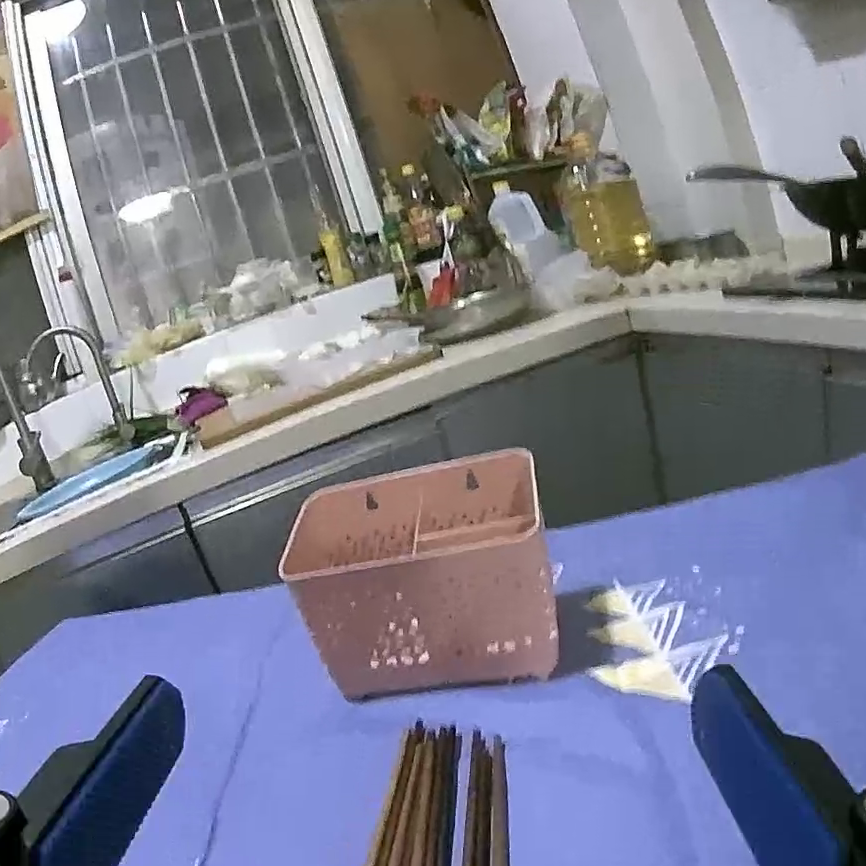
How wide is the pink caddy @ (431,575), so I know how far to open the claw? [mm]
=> I'd estimate 157 mm.
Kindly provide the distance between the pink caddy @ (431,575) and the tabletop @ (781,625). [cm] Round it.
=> I get 23 cm.
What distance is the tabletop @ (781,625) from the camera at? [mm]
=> Estimated at 345 mm.
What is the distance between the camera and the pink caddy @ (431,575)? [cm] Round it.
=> 35 cm from the camera.
